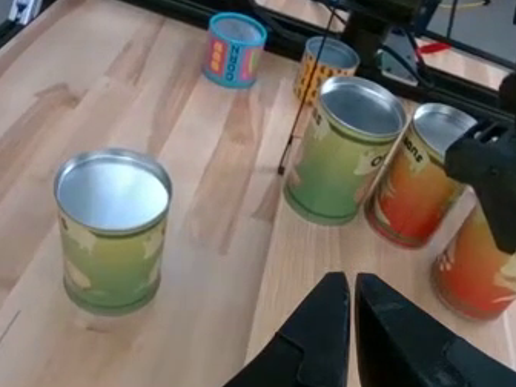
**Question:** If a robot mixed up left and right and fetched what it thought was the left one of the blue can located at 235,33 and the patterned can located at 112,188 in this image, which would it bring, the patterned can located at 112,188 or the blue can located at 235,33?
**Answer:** the blue can

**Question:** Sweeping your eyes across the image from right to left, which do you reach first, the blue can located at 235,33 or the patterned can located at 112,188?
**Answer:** the blue can

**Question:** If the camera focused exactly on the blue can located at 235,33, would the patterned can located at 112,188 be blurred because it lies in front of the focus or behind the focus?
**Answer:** in front of the focus

